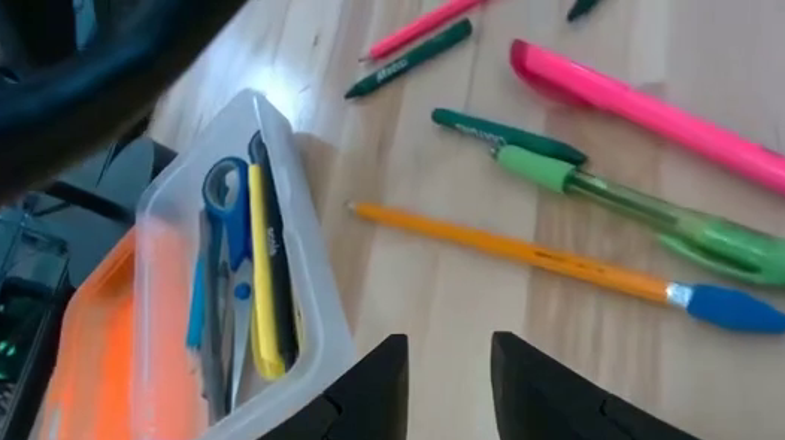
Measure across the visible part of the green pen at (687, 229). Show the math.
Physical span ≈ 1.5 cm
Opposite edges: (679, 254), (694, 211)
Span in pixels = sqrt((694 - 679)^2 + (254 - 211)^2) = 46 px
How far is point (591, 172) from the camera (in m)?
0.184
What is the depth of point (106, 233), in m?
0.425
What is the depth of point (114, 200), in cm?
44.1
